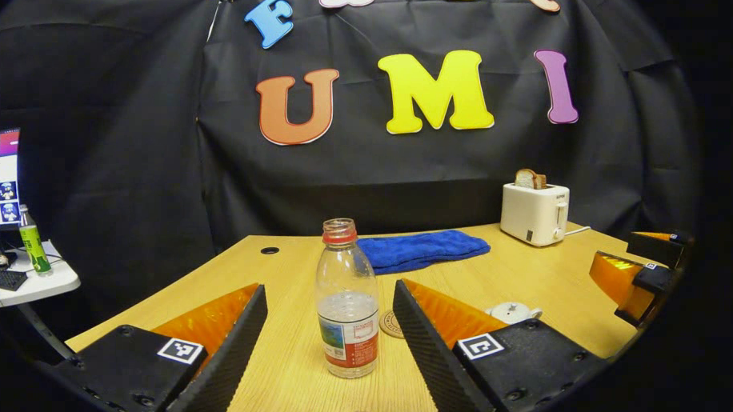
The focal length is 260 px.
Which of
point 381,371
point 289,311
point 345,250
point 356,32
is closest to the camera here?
point 345,250

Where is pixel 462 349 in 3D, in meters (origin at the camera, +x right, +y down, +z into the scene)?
(0.037, 0.059, 0.075)

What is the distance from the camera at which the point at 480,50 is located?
0.63 metres

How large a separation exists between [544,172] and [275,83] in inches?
38.22

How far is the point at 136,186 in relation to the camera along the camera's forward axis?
53.0 cm

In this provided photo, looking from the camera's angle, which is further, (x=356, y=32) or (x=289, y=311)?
(x=356, y=32)

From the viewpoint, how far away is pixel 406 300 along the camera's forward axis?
0.13 m

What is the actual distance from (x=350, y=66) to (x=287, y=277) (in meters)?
0.72

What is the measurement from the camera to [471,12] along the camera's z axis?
607 mm

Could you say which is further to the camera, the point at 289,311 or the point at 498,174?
the point at 498,174

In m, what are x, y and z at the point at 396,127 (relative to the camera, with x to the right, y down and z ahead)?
(0.093, -0.257, 0.713)

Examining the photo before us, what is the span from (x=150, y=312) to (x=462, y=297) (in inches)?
21.20

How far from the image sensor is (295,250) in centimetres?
67.0

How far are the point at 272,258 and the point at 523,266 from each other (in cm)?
59.0

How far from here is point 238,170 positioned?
77.1 cm

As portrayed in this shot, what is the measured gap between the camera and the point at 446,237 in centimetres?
62.1

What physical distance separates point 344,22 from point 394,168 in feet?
2.03

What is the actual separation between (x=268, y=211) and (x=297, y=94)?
45.2 cm

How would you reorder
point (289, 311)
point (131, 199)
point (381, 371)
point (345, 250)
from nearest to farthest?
1. point (345, 250)
2. point (381, 371)
3. point (289, 311)
4. point (131, 199)

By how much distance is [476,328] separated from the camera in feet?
0.32

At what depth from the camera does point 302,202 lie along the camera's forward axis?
2.569 ft

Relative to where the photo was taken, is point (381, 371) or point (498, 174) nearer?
point (381, 371)

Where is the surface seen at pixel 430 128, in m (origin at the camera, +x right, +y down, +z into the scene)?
(0.193, -0.253, 0.705)
